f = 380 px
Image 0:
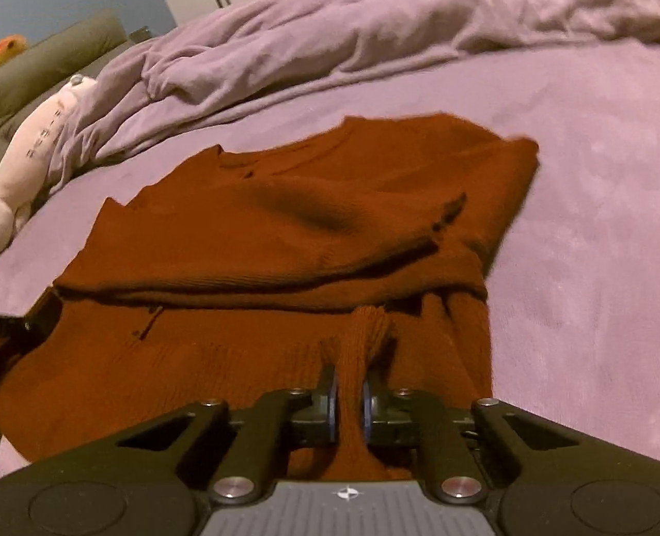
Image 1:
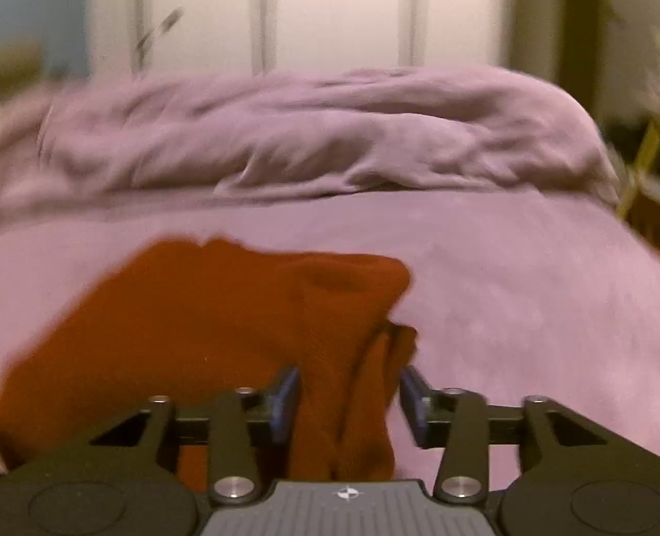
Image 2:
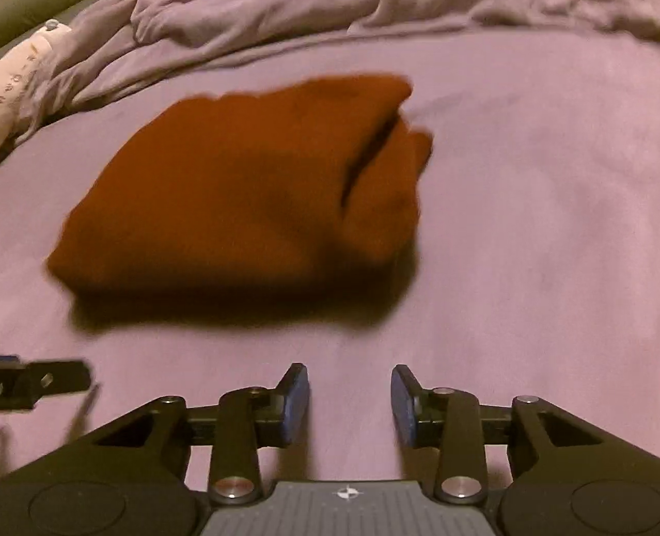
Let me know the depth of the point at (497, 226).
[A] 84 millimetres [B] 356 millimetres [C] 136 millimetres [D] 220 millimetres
D
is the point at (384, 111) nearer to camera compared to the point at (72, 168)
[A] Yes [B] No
A
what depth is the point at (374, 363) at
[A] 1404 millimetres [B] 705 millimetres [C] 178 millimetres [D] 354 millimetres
C
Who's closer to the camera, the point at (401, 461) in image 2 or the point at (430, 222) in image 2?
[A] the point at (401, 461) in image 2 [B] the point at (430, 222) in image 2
A
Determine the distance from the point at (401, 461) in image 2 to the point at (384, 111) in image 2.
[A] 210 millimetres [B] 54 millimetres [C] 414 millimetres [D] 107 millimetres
A
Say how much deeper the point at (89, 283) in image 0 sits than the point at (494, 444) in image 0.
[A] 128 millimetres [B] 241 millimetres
B
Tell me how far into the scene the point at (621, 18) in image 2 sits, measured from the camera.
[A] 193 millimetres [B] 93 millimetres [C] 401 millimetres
C
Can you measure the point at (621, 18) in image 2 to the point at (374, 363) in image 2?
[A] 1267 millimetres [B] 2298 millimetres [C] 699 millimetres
C
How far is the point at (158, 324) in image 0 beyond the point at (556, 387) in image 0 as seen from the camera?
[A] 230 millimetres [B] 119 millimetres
B
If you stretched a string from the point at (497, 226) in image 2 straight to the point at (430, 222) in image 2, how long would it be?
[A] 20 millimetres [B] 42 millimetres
B
